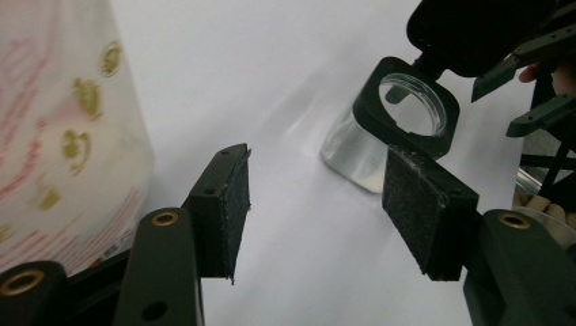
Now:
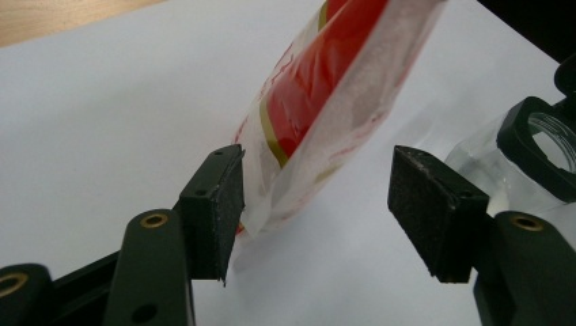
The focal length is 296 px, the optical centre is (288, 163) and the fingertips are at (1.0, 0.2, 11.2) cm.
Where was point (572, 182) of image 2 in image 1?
[422, 146]
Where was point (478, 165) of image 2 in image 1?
[348, 139]
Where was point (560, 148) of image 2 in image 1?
[424, 106]
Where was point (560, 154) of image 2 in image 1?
[424, 112]
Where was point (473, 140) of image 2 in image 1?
[346, 112]
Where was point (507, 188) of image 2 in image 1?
[369, 160]
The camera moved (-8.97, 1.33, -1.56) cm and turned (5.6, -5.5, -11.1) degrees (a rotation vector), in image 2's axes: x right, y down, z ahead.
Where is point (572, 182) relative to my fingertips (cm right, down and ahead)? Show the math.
Match in image 1: (422, 146)
Lens distortion: small
Corrected for the turn = (422, 146) rotated by (-5.6, 5.5, 11.1) degrees = (456, 205)
Shift in x = 456 − 572 = -116 px
Pixels from centre = 456 − 288 = 168 px
Depth = (focal length × move right − pixels from centre × move ahead) / shift = (296 × (-8.97) − 168 × (-1.56)) / (-116) = (-2655.12 − (-262.08)) / (-116) = -2393.04 / (-116) = 20.6 cm
Right of the camera ≈ 20.0 cm
Down from the camera ≈ 1.4 cm
Offset = (right, down, depth) − fingertips = (20.0, 1.4, 20.6) − (1.0, 0.2, 11.2) = (19.0, 1.2, 9.4) cm
Would closing now pinch that exact spot? no
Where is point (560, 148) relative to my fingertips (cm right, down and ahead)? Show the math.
Match in image 1: (424, 106)
Lens distortion: small
Corrected for the turn = (424, 106) rotated by (-5.6, 5.5, 11.1) degrees = (465, 164)
Shift in x = 465 − 560 = -95 px
Pixels from centre = 465 − 288 = 177 px
Depth = (focal length × move right − pixels from centre × move ahead) / shift = (296 × (-8.97) − 177 × (-1.56)) / (-95) = (-2655.12 − (-276.12)) / (-95) = -2379 / (-95) = 25.0 cm
Right of the camera ≈ 23.2 cm
Down from the camera ≈ -1.2 cm
Offset = (right, down, depth) − fingertips = (23.2, -1.2, 25.0) − (1.0, 0.2, 11.2) = (22.2, -1.4, 13.8) cm
Would closing now pinch that exact spot? no
